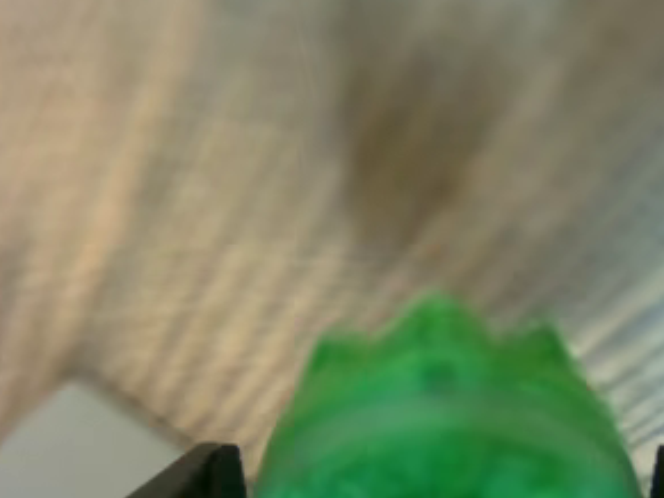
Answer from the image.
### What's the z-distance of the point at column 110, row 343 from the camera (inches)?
The depth is 8.2 in.

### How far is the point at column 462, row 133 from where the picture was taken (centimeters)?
15.2 cm, roughly.

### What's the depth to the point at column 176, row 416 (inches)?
Looks like 8.4 in.

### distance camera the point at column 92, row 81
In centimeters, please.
It's 17.6 cm away.

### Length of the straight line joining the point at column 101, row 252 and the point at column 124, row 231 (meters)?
It comes to 0.010 m.

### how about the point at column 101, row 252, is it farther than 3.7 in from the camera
yes

